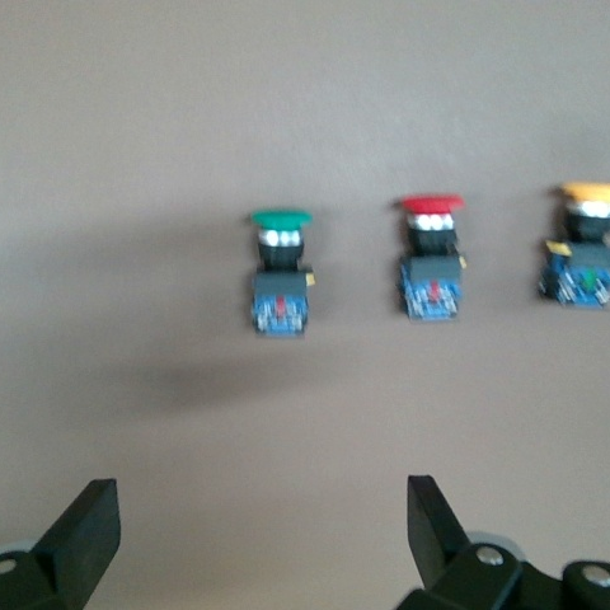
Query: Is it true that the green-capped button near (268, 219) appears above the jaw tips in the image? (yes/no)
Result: yes
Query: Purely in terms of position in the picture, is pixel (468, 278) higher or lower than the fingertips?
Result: higher
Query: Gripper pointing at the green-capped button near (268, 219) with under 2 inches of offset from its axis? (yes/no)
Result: no
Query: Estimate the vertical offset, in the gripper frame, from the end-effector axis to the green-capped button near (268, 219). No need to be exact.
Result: 10 centimetres up
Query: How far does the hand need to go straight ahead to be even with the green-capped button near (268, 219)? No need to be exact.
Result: 15 centimetres
